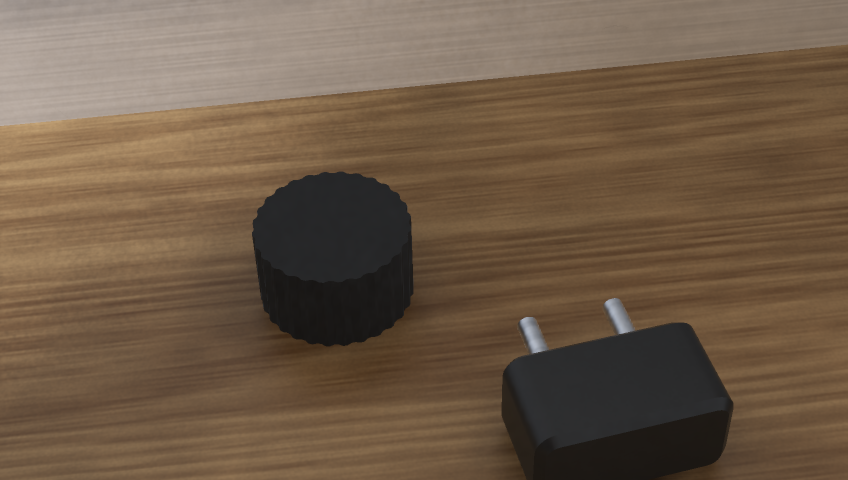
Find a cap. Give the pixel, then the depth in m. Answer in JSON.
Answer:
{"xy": [334, 258], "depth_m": 0.311}

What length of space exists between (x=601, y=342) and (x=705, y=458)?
0.101ft

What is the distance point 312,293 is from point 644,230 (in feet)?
0.274

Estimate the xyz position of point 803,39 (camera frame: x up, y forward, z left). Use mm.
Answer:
(63, 463, -119)

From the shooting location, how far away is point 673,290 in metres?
0.330

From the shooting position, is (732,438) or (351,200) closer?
(732,438)

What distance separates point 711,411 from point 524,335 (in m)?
0.044

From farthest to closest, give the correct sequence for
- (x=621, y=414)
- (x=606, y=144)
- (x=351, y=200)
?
1. (x=606, y=144)
2. (x=351, y=200)
3. (x=621, y=414)

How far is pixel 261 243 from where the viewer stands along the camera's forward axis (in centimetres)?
31.4

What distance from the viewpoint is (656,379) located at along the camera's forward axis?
0.284 m

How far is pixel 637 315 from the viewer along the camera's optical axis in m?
0.325

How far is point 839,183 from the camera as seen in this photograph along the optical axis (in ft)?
1.160

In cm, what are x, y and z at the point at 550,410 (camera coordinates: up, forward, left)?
(-3.2, 27.9, -2.4)

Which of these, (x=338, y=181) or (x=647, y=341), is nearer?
(x=647, y=341)

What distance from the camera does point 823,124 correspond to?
369 mm

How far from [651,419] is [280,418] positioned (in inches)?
3.07

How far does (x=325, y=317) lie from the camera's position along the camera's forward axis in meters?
0.313

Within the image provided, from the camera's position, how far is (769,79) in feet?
1.255
